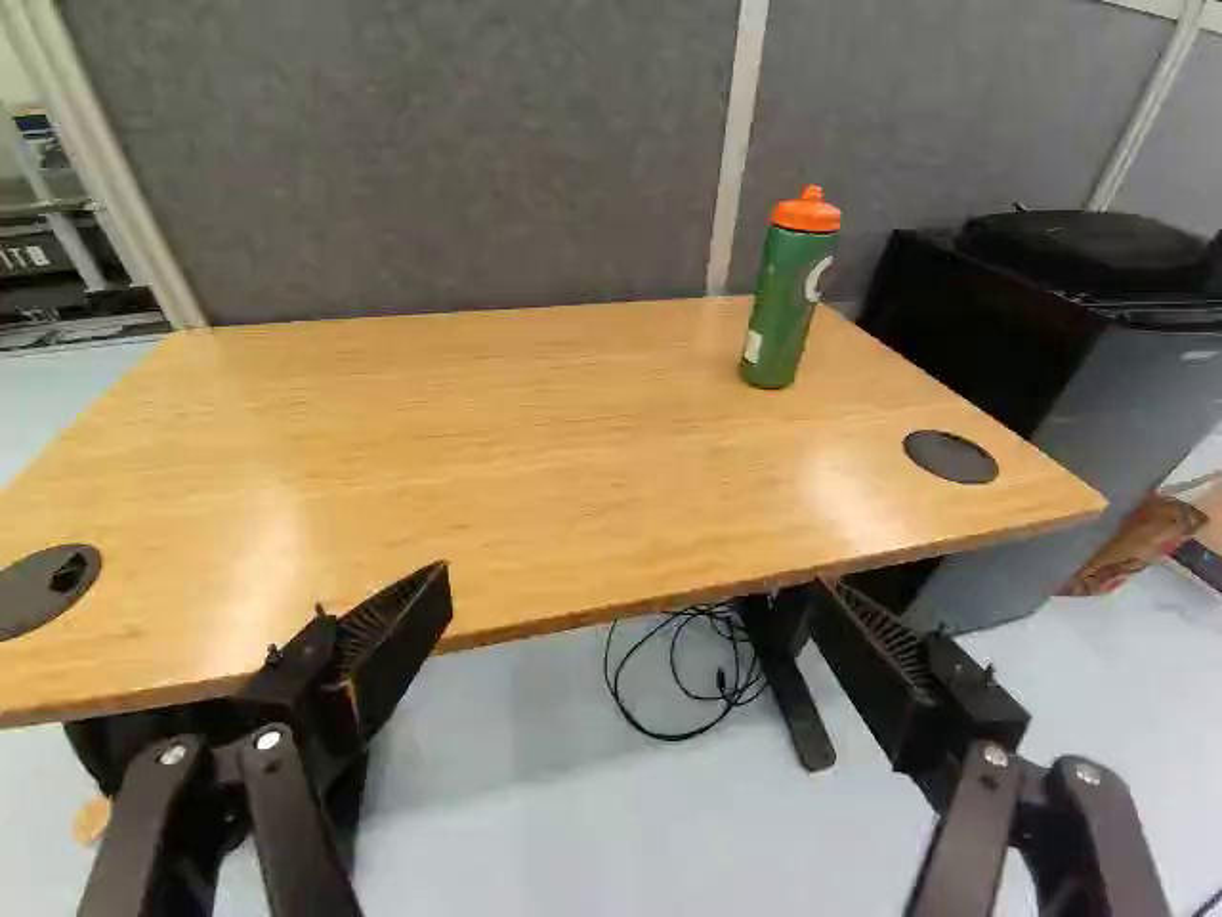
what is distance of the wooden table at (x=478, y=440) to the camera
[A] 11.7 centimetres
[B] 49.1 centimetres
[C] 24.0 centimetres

[B] 49.1 centimetres

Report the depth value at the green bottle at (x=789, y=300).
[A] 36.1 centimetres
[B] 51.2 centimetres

[B] 51.2 centimetres

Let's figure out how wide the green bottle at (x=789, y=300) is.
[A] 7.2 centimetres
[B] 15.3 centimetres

[A] 7.2 centimetres

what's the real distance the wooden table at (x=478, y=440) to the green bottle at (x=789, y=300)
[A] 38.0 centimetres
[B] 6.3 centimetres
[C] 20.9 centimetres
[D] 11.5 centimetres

[A] 38.0 centimetres

